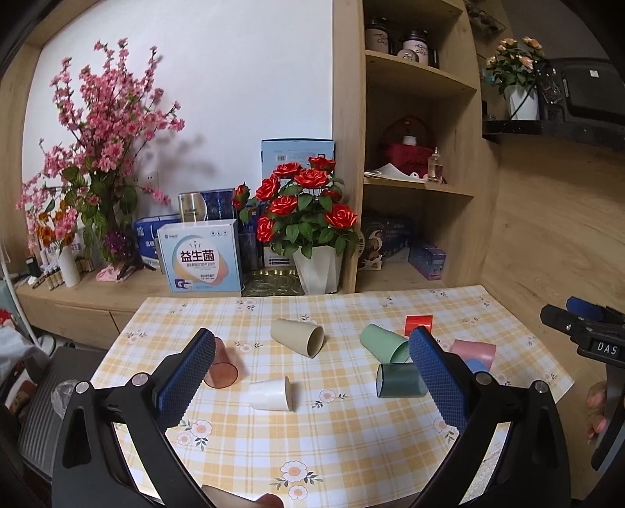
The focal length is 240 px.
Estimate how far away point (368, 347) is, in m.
0.49
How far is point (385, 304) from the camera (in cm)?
68.7
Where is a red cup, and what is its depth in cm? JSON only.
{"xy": [222, 374], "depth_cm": 38.8}
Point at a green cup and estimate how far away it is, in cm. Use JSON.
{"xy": [385, 344], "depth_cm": 44.8}
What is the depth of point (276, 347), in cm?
51.8
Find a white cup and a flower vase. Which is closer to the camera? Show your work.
White cup: pixel (272, 394), depth ~ 34.1 cm
Flower vase: pixel (320, 272), depth ~ 71.5 cm
Depths: 34.1 < 71.5
Closer: white cup
